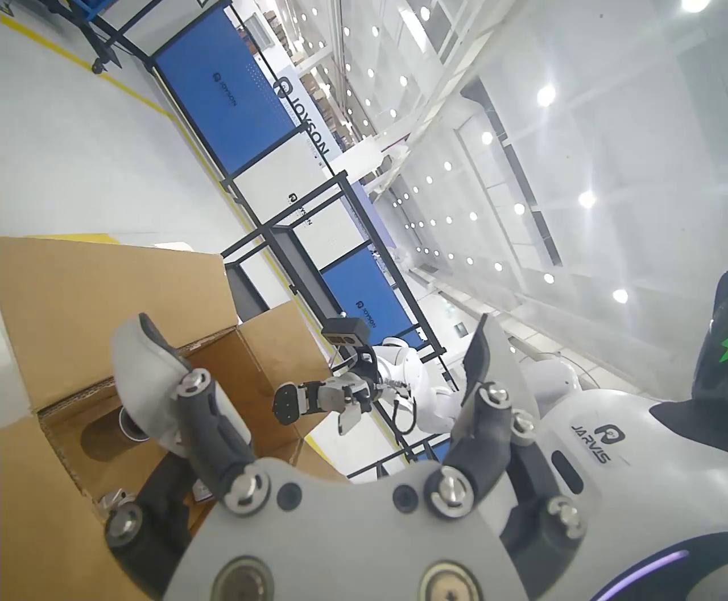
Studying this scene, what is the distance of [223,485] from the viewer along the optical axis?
60 millimetres

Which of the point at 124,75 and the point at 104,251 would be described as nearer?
the point at 104,251

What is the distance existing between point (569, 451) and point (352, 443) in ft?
8.198

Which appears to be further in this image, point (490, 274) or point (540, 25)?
point (490, 274)

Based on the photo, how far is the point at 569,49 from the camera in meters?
3.166

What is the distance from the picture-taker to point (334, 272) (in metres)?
3.154

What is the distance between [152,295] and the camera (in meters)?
0.273

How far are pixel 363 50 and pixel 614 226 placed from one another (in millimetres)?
5381

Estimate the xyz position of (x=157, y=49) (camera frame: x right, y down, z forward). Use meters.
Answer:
(-1.992, -2.681, 2.591)

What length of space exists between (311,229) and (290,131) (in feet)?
3.288

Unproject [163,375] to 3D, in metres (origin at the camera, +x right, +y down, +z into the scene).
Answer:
(-0.056, 0.021, 0.081)

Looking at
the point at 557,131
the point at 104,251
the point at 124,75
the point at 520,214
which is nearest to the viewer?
the point at 104,251

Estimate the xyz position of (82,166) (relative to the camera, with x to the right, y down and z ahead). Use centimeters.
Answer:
(-136.8, -71.5, 129.5)

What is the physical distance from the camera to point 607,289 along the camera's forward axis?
453.5cm

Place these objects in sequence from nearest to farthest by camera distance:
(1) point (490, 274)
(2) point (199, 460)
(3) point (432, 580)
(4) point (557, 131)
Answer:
(3) point (432, 580) → (2) point (199, 460) → (4) point (557, 131) → (1) point (490, 274)

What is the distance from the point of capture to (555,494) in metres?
0.068

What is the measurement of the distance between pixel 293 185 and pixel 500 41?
403.4 cm

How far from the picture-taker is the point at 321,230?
3.053 meters

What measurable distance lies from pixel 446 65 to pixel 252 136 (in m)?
3.447

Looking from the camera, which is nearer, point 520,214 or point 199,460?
point 199,460

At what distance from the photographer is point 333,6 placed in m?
4.259

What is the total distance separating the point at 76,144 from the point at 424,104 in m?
5.385

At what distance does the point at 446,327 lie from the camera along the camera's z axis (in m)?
6.267
